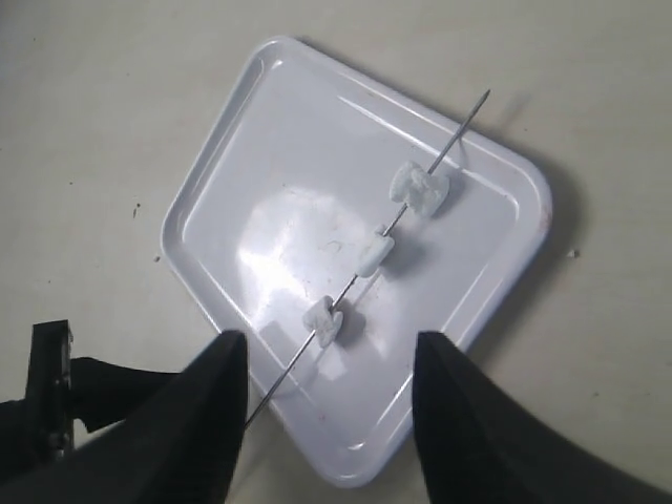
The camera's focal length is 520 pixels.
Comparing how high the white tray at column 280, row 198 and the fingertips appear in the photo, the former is higher.
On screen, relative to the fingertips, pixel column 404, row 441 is lower.
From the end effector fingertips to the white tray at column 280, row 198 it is 0.241 metres.
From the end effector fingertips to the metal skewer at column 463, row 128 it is 0.184 metres.
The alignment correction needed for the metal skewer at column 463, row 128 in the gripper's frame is 0.069 metres to the right and 0.027 metres up.
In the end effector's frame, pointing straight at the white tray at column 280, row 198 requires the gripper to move down.
